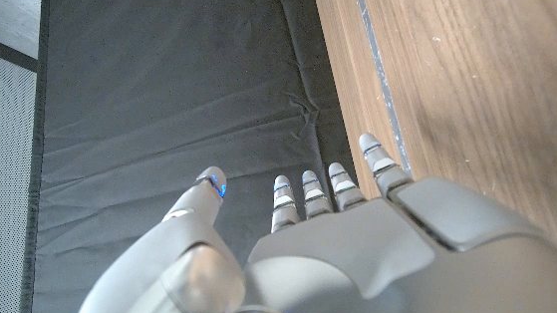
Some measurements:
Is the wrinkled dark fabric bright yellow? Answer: No, it's black or dark grey.
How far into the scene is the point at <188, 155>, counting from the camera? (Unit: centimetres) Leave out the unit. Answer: 55.5
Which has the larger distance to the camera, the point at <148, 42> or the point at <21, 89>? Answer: point at <21, 89>
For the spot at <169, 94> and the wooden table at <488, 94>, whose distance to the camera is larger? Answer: spot at <169, 94>
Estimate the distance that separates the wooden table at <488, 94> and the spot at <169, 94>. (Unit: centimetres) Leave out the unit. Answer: 63.9
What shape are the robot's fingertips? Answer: The fingertips are rounded.
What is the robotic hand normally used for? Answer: It is used for grasping and handling objects.
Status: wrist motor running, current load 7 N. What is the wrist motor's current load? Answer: 7 N
